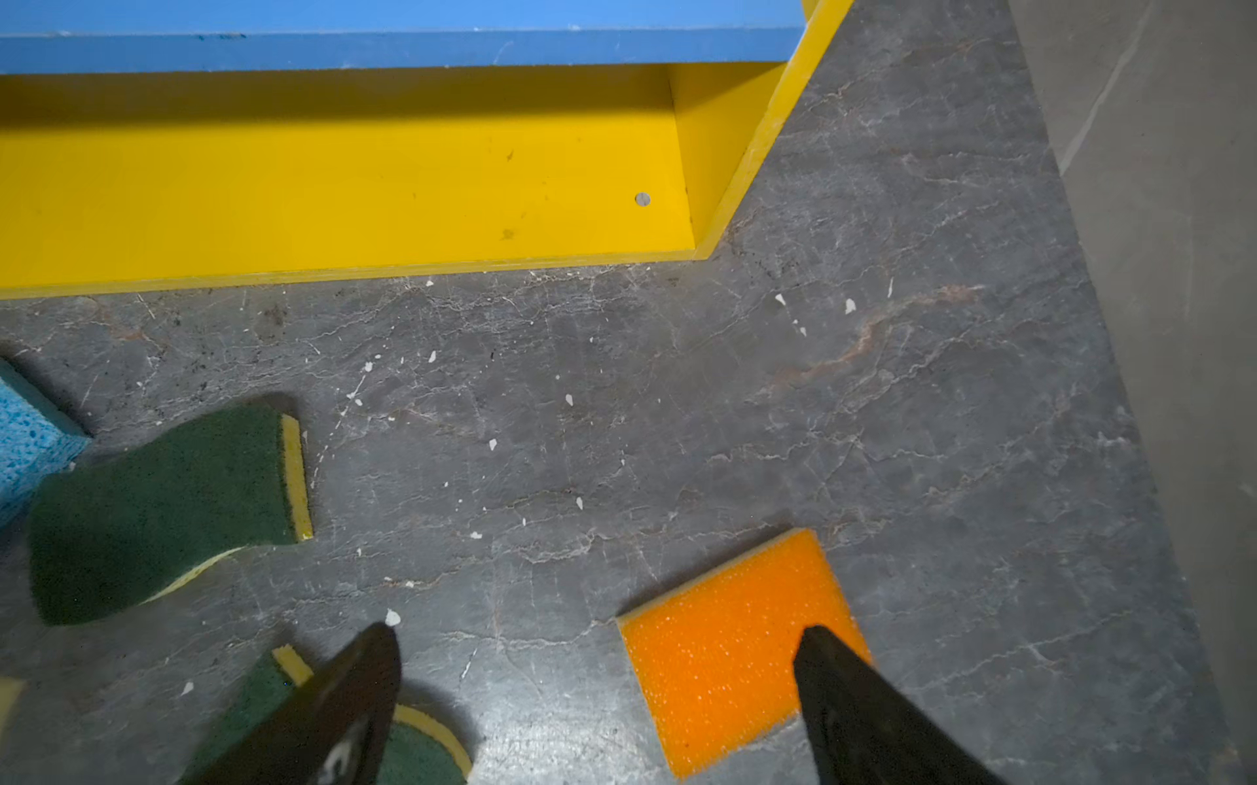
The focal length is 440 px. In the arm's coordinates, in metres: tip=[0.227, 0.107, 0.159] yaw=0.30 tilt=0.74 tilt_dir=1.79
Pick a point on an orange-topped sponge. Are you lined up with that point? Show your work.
Orange-topped sponge: at (709, 639)
Where the gripper would land, going straight down: (588, 574)
Gap right in the image ≈ 0.062 m
Gap up in the image ≈ -0.027 m
Image right, in the arm's axes = (cos(yaw), sin(yaw)) = (cos(0.30), sin(0.30)) = (0.955, 0.296)
Image up, in the arm's axes = (-sin(yaw), cos(yaw)) = (-0.296, 0.955)
Move = gap right · image right + gap up · image up = 0.062 · (0.955, 0.296) + (-0.027) · (-0.296, 0.955) = (0.067, -0.007) m
New position = tip + move = (0.227, 0.107) + (0.067, -0.007) = (0.294, 0.100) m
Length of the move = √(0.067² + (-0.007)²) = 0.067 m
Lined up (within 0.02 m)? 0.067 ≥ 0.02, so no
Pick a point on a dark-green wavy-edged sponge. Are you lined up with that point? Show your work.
Dark-green wavy-edged sponge: at (133, 521)
Where the gripper would land, going straight down: (588, 574)
Gap right in the image ≈ -0.216 m
Gap up in the image ≈ 0.025 m
Image right, in the arm's axes = (cos(yaw), sin(yaw)) = (cos(0.30), sin(0.30)) = (0.955, 0.296)
Image up, in the arm's axes = (-sin(yaw), cos(yaw)) = (-0.296, 0.955)
Move = gap right · image right + gap up · image up = -0.216 · (0.955, 0.296) + 0.025 · (-0.296, 0.955) = (-0.214, -0.040) m
New position = tip + move = (0.227, 0.107) + (-0.214, -0.040) = (0.013, 0.067) m
Length of the move = √((-0.214)² + (-0.040)²) = 0.218 m
Lined up (within 0.02 m)? 0.218 ≥ 0.02, so no
